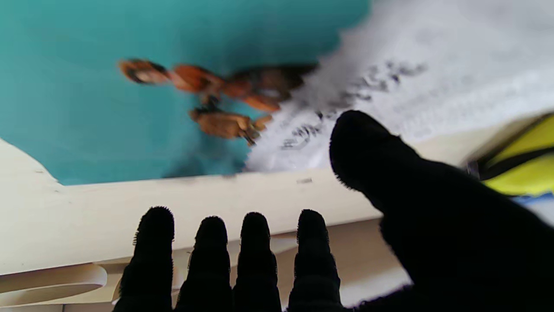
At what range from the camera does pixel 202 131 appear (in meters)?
0.132

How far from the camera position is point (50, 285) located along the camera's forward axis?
1.311 feet

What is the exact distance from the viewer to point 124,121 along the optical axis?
0.116m

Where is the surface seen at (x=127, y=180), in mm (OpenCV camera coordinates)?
(-100, 18, 168)

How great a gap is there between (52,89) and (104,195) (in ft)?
0.373

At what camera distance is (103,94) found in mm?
100

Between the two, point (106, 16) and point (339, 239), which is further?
point (339, 239)

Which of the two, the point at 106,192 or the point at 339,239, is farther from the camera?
the point at 339,239

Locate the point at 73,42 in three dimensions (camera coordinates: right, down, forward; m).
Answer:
(-0.066, -0.038, 0.079)

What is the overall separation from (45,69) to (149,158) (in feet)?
0.236

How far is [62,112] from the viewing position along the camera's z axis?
10.4 cm

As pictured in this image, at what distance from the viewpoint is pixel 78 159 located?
0.137 meters

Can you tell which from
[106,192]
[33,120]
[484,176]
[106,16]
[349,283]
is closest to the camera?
[106,16]

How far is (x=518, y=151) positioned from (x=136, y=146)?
0.325 metres

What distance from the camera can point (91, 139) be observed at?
0.404ft

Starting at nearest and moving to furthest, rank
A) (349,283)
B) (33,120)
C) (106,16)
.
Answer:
(106,16)
(33,120)
(349,283)

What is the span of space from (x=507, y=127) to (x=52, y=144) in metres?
0.339

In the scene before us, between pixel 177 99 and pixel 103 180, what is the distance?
0.100 metres

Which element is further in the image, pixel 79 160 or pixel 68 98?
pixel 79 160

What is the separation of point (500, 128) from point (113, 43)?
29.1 centimetres

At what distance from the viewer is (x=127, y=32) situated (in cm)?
7.9

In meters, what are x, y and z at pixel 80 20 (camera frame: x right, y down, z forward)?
(-0.059, -0.043, 0.073)

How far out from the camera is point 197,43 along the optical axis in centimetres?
8.7
